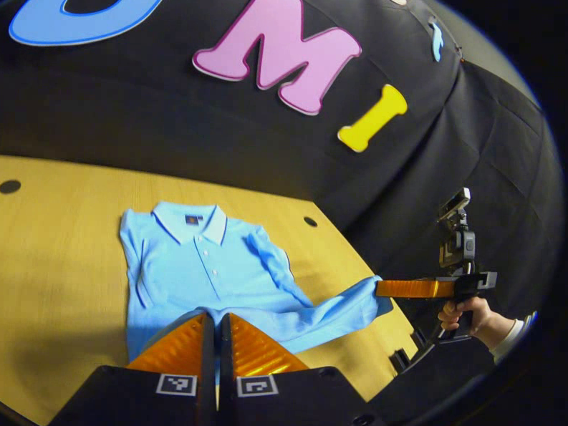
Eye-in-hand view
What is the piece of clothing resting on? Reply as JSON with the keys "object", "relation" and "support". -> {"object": "polo shirt", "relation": "on", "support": "table"}
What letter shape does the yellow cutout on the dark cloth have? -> It is shaped like a capital letter I.
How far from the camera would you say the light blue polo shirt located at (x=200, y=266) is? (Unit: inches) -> 14.7 in
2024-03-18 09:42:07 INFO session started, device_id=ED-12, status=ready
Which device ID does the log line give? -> The device ID in the log line is ED-12.
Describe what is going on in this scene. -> A light blue polo shirt is laid out on a wooden table, and its sleeve on the right is being held by a hand-held gripper with orange fingers. Another gripper with orange fingers is in the foreground, close to the bottom of the shirt. Behind the table hangs a dark cloth with large colourful letters on it.
